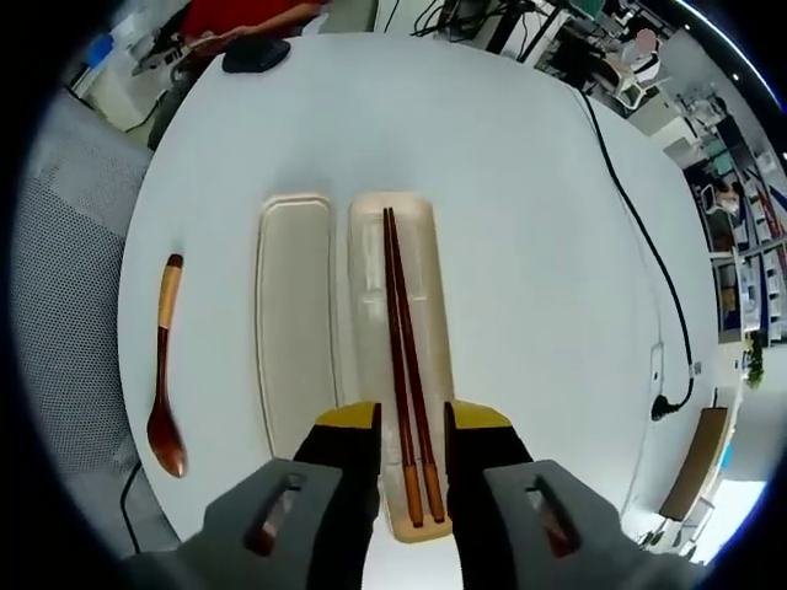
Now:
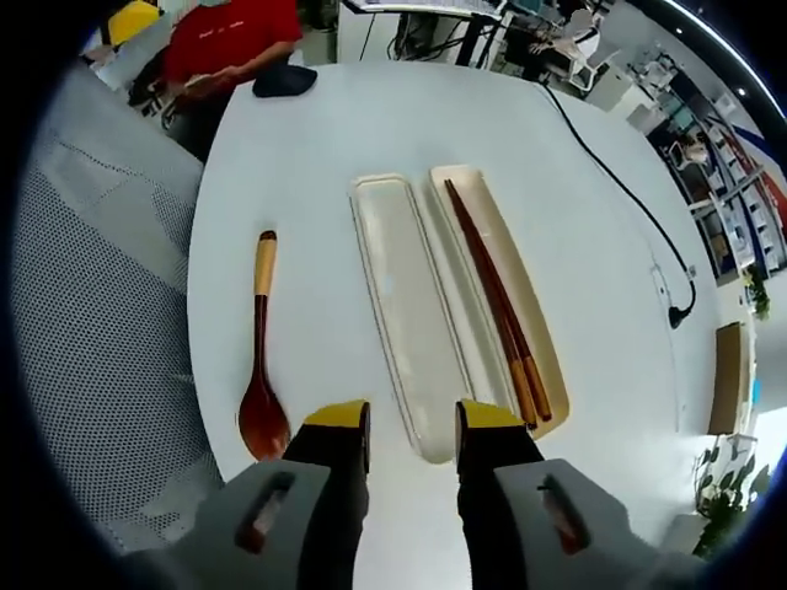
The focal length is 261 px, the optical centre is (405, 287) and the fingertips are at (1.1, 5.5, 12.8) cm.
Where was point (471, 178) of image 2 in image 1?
[418, 213]
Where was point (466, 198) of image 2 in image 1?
[406, 239]
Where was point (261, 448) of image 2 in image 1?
[164, 462]
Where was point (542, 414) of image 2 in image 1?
[435, 517]
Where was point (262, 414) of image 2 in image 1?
[162, 437]
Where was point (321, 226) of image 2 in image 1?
[222, 255]
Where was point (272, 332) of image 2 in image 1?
[171, 364]
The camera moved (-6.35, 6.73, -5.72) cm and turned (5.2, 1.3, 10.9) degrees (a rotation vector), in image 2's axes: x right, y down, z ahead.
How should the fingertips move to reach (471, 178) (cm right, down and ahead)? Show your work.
In image 1: (418, 213)
Lens distortion: too large to triangulate
Depth ≈ 22.7 cm
Right of the camera ≈ 6.3 cm
Down from the camera ≈ -10.4 cm
Offset = (right, down, depth) - fingertips = (6.3, -10.4, 22.7) - (1.1, 5.5, 12.8) = (5.2, -15.9, 9.9) cm
Would closing now pinch that exact spot? no
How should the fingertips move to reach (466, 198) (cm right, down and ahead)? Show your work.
In image 1: (406, 239)
Lens distortion: small
Without the rotation = (406, 239) rotated by (-5.2, -1.3, -10.9) degrees = (393, 264)
Disparity in x = 393 - 466 = -73 px
Pixels from centre = 393 - 405 = -12 px
Depth = (focal length * move right - pixels from centre * move ahead) / disparity = (261 * (-6.35) - (-12) * (-5.72)) / (-73) = (-1657.35 - 68.64) / (-73) = -1725.99 / (-73) = 23.6 cm
Right of the camera ≈ 5.9 cm
Down from the camera ≈ -8.7 cm
Offset = (right, down, depth) - fingertips = (5.9, -8.7, 23.6) - (1.1, 5.5, 12.8) = (4.8, -14.2, 10.8) cm
Would closing now pinch that exact spot? no
